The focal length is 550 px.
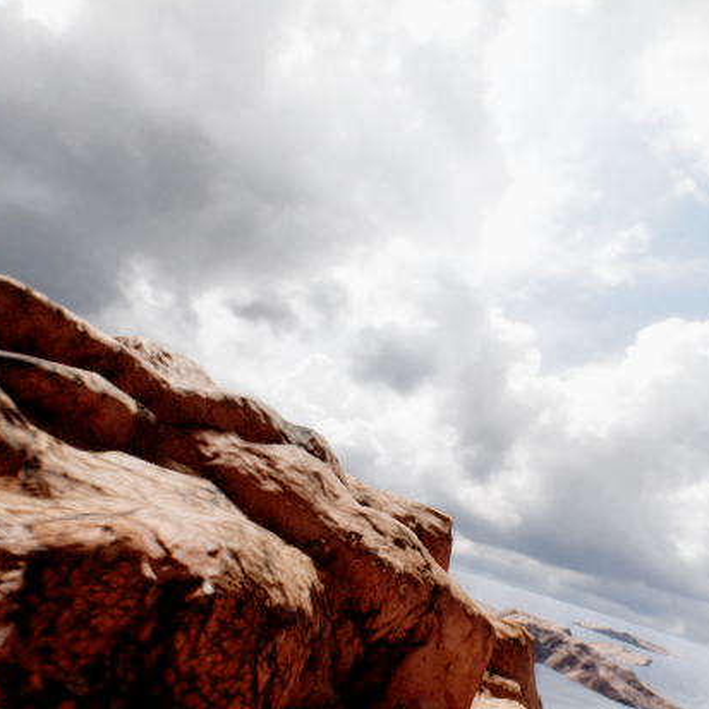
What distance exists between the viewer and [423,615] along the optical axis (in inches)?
1245

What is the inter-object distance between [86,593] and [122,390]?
16.0 meters

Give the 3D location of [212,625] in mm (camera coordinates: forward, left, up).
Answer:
(16837, 4499, -8709)

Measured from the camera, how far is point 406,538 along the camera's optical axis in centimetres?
3442

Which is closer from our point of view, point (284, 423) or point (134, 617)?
point (134, 617)

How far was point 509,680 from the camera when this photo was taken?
156ft

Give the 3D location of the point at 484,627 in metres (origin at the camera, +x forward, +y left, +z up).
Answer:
(34.81, -8.90, -18.71)

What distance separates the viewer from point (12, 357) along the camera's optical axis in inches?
978

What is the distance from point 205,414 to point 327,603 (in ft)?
42.6

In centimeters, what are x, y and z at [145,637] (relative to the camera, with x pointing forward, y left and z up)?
(1553, 607, -834)

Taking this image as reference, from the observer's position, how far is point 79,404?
25818 millimetres

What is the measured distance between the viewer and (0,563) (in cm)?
1501

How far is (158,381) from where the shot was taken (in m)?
31.4

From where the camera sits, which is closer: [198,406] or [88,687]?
[88,687]

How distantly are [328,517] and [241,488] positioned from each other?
525cm

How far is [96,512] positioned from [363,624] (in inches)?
625

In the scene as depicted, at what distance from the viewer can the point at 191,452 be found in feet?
97.9

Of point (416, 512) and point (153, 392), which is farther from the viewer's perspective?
point (416, 512)

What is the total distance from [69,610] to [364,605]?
17.0 meters

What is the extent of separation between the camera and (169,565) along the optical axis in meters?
17.1

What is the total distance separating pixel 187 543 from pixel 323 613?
10.6m

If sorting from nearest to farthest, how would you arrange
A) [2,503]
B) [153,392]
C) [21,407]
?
[2,503], [21,407], [153,392]

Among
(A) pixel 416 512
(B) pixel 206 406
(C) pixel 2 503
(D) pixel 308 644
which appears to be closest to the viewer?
(C) pixel 2 503
